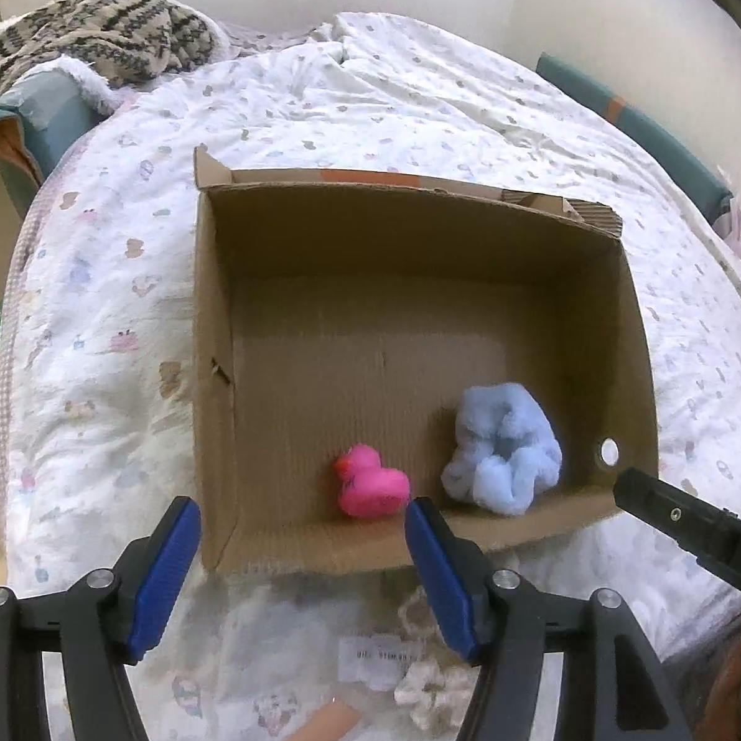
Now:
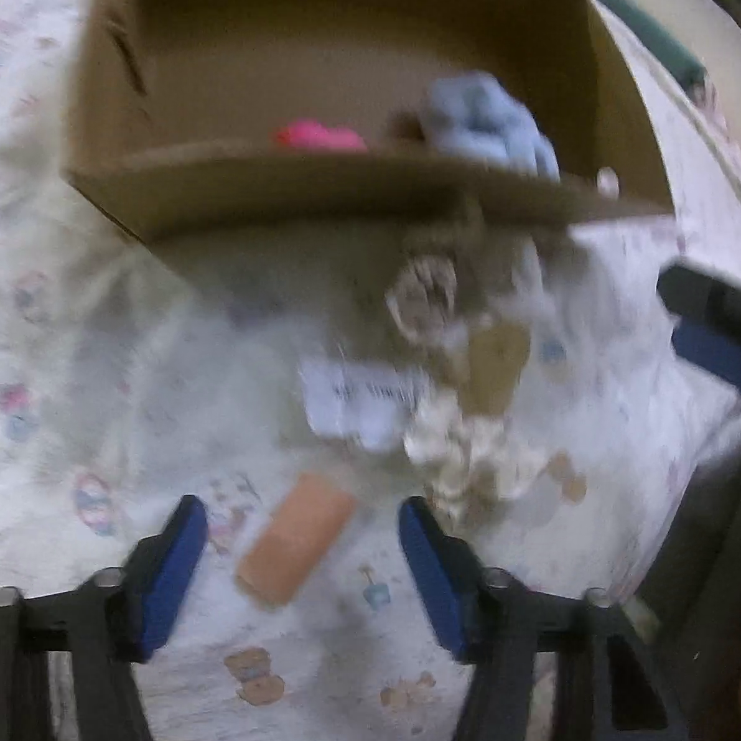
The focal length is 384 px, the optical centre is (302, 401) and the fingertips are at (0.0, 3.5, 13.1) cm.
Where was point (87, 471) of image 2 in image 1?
[185, 675]
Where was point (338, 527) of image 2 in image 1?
[348, 727]
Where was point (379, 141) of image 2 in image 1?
[419, 445]
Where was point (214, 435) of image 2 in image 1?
[276, 671]
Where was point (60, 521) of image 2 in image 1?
[160, 699]
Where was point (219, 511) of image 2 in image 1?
[274, 711]
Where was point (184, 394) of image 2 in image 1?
[259, 647]
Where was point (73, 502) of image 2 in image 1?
[172, 690]
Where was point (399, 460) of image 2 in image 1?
[393, 693]
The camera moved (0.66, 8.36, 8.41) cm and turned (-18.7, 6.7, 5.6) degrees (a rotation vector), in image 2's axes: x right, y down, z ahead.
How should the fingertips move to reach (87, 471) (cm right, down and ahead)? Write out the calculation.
Match in image 1: (185, 675)
Lens distortion: noticeable, but triangulation still works here
Without the rotation = (185, 675) rotated by (18.7, -6.7, -5.6) degrees = (175, 533)
Parallax in x = 175 - 87 = 88 px
Pixels from centre = 175 - 302 = -127 px
Depth = (focal length · move right - pixels from centre · move ahead) / parallax = (384 · 0.66 - (-127) · 8.41) / 88 = (253.44 - (-1068.07)) / 88 = 1321.51 / 88 = 15.0 cm
Right of the camera ≈ -9.6 cm
Down from the camera ≈ 3.1 cm
Offset = (right, down, depth) - fingertips = (-9.6, 3.1, 15.0) - (0.0, 3.5, 13.1) = (-9.6, -0.4, 1.9) cm
Between the fingers? no
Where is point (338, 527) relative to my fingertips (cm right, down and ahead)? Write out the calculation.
Match in image 1: (348, 727)
Lens distortion: too large to triangulate
Depth by eye ≈ 14.4 cm
Right of the camera ≈ 1.4 cm
Down from the camera ≈ 4.9 cm
Offset = (right, down, depth) - fingertips = (1.4, 4.9, 14.4) - (0.0, 3.5, 13.1) = (1.4, 1.4, 1.3) cm
Between the fingers? maybe
